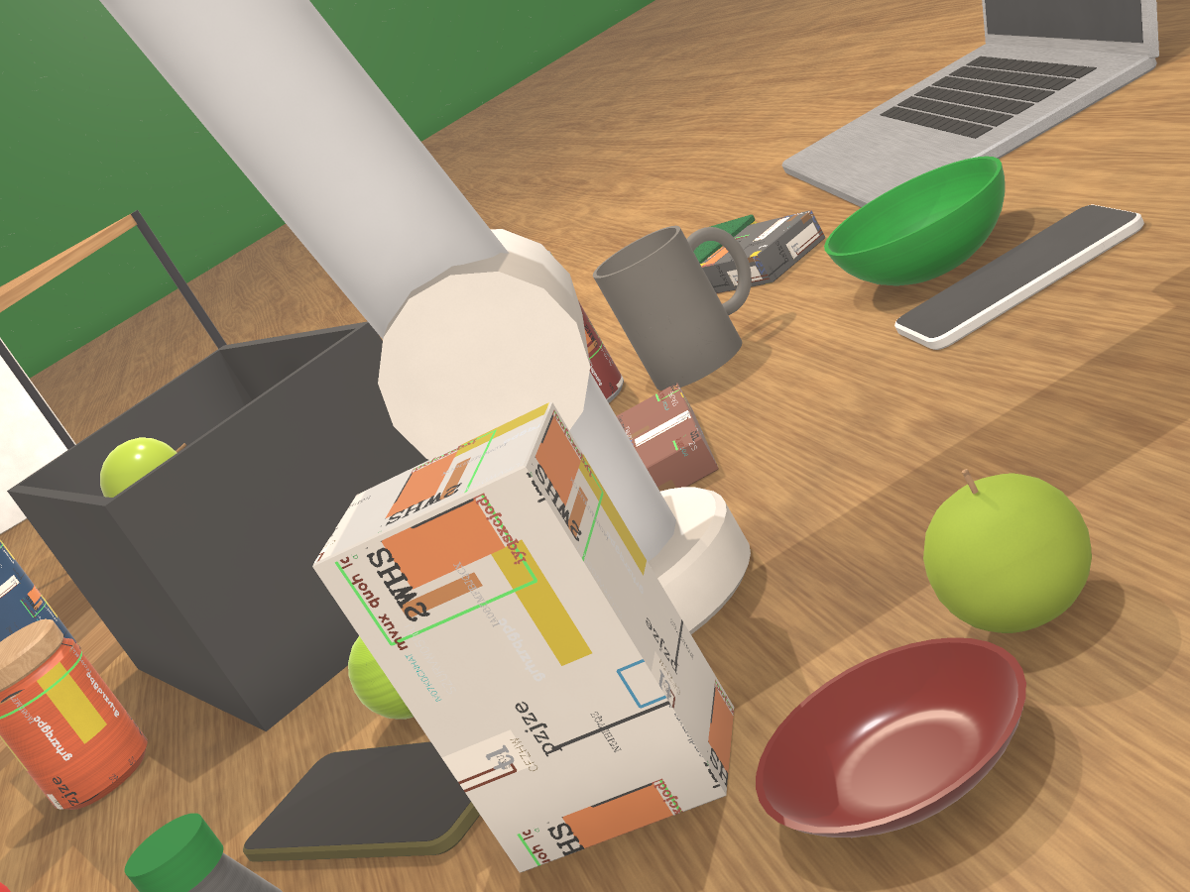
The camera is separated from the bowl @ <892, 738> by 593 mm.
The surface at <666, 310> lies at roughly 1096 mm from the camera.
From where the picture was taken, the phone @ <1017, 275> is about 943 mm away.
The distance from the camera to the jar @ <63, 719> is 976 mm.
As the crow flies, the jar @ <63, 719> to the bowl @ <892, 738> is 592 mm.
